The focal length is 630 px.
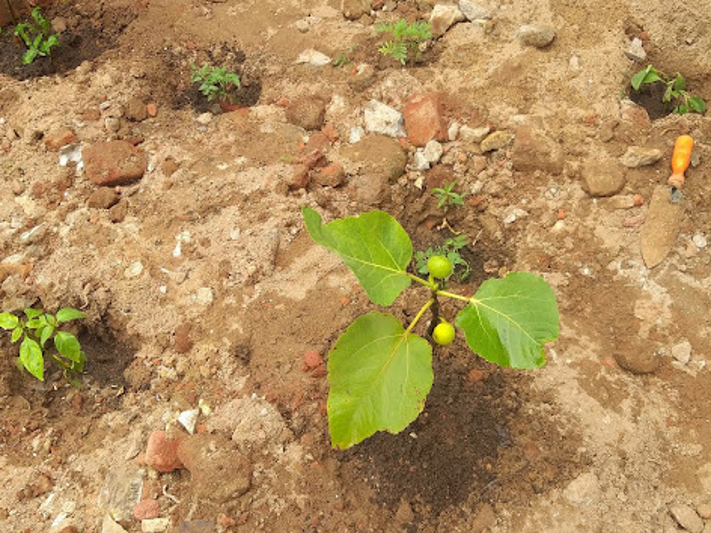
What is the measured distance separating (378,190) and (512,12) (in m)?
1.43

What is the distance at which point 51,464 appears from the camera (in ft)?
7.52

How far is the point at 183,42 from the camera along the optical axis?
3623 mm

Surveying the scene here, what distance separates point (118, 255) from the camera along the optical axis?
2.82 meters

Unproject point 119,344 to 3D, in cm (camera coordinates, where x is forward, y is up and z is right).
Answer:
(267, -32, -97)

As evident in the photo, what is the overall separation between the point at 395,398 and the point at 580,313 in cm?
118

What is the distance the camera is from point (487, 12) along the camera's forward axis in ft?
11.4

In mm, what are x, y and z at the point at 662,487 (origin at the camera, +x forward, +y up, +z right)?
(2170, -781, 1085)

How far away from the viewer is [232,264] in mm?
2730

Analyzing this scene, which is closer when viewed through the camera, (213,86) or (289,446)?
(289,446)

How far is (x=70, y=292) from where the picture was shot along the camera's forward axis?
2.73 metres

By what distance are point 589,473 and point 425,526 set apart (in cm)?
61

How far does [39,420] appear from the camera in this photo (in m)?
2.41

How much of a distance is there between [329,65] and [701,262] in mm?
2105

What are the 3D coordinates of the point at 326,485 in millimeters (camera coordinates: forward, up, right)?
(2162, -749, -99)

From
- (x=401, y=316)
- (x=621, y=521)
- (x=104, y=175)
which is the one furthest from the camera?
(x=104, y=175)

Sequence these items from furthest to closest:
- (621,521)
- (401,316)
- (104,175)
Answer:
(104,175) > (401,316) > (621,521)

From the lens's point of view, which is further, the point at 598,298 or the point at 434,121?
the point at 434,121

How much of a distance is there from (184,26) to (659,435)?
10.6ft

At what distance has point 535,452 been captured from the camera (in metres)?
2.22

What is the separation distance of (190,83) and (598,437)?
267 centimetres

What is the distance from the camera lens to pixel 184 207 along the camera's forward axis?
2927 mm

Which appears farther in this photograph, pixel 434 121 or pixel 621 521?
pixel 434 121
